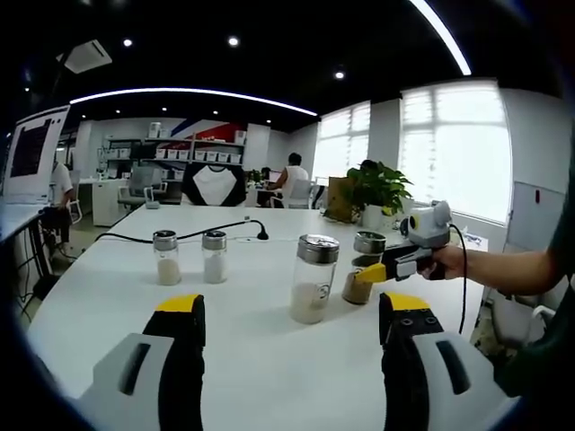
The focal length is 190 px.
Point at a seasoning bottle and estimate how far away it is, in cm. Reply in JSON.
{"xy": [318, 250], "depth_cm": 21.8}
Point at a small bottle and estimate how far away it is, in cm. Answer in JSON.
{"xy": [164, 238], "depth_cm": 24.5}
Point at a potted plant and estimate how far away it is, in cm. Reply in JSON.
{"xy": [375, 193], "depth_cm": 90.9}
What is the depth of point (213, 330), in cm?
18.9
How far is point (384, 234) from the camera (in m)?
0.845
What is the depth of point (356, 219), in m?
1.042
